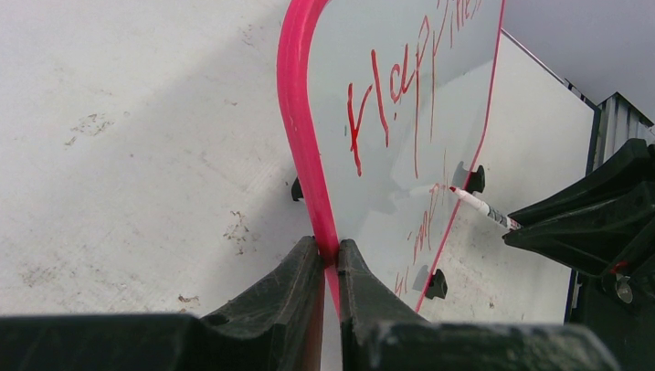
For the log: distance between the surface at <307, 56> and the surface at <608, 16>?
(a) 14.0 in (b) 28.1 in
b
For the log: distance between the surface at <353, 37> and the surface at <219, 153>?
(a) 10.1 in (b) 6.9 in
a
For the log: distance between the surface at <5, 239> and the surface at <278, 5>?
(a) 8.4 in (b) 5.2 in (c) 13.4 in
c
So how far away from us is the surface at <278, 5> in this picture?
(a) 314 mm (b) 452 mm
b
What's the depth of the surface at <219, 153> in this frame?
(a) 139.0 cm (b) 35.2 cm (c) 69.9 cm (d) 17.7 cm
b
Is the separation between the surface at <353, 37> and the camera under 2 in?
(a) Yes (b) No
b
